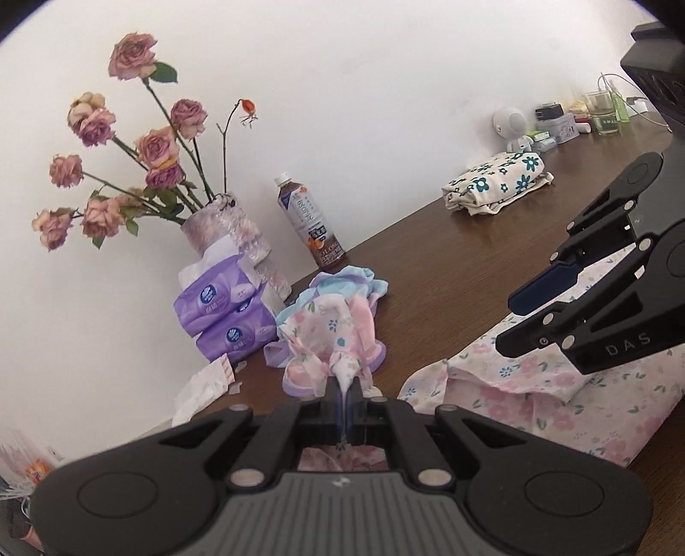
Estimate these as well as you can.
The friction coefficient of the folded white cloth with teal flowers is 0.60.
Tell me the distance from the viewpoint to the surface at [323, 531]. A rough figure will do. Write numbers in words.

four centimetres

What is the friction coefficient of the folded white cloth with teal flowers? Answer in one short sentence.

Its friction coefficient is 0.60.

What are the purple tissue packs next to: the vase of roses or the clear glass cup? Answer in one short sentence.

The purple tissue packs are next to the vase of roses.

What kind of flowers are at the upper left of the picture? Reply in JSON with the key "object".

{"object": "roses"}

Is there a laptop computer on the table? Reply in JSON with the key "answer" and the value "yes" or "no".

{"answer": "no"}

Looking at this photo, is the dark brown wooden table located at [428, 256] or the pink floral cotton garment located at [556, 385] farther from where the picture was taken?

the dark brown wooden table

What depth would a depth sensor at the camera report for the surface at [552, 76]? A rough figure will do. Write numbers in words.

fifty-five centimetres

